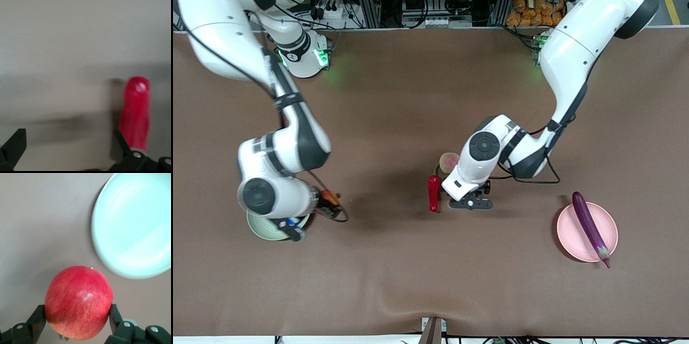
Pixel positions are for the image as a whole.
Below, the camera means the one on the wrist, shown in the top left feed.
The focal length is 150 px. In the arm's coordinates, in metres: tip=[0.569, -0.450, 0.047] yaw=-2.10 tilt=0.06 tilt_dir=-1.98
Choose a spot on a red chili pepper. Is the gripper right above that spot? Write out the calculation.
Red chili pepper: pixel (137, 111)
Spot straight below the gripper: (69, 122)
Error right in the picture ~ 0.085 m
Error up in the picture ~ 0.022 m
Picture right, in the arm's axes = (cos(yaw), sin(yaw)) = (cos(-2.10), sin(-2.10)) = (-0.505, -0.863)
Picture up, in the arm's axes = (-sin(yaw), cos(yaw)) = (0.863, -0.505)
Move = error right * picture right + error up * picture up = 0.085 * (-0.505, -0.863) + 0.022 * (0.863, -0.505) = (-0.024, -0.084) m
Target = tip + move = (0.569, -0.450) + (-0.024, -0.084) = (0.545, -0.534) m
Length of the move = sqrt((-0.024)**2 + (-0.084)**2) = 0.087 m
Lined up (within 0.02 m)? 0.087 >= 0.02, so no
